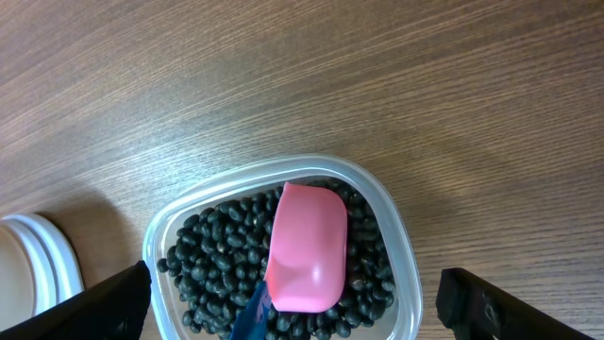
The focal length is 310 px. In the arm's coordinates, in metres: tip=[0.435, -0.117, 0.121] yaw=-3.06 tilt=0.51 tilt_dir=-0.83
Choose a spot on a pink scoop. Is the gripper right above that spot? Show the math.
Pink scoop: pixel (307, 256)
Where the gripper would land: (344, 228)
Offset right in the image ≈ -0.016 m
Offset up in the image ≈ -0.012 m
Image right, in the arm's axes = (cos(yaw), sin(yaw)) = (cos(-3.06), sin(-3.06)) = (-0.997, -0.082)
Image up, in the arm's axes = (-sin(yaw), cos(yaw)) = (0.082, -0.997)
Move = offset right * image right + offset up * image up = -0.016 * (-0.997, -0.082) + (-0.012) * (0.082, -0.997) = (0.015, 0.013) m
Goal = tip + move = (0.435, -0.117) + (0.015, 0.013) = (0.450, -0.104) m
Distance to move = sqrt(0.015^2 + 0.013^2) = 0.01985 m
Lined up (within 0.02 m)? 0.01985 < 0.02, so yes
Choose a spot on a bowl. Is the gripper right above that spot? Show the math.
Bowl: pixel (298, 169)
Where the gripper would land: (344, 228)
Offset right in the image ≈ -0.021 m
Offset up in the image ≈ 0.033 m
Image right, in the arm's axes = (cos(yaw), sin(yaw)) = (cos(-3.06), sin(-3.06)) = (-0.997, -0.082)
Image up, in the arm's axes = (-sin(yaw), cos(yaw)) = (0.082, -0.997)
Move = offset right * image right + offset up * image up = -0.021 * (-0.997, -0.082) + 0.033 * (0.082, -0.997) = (0.024, -0.031) m
Goal = tip + move = (0.435, -0.117) + (0.024, -0.031) = (0.459, -0.148) m
Distance to move = sqrt(0.024^2 + (-0.031)^2) = 0.039 m
Lined up (within 0.02 m)? 0.039 >= 0.02, so no
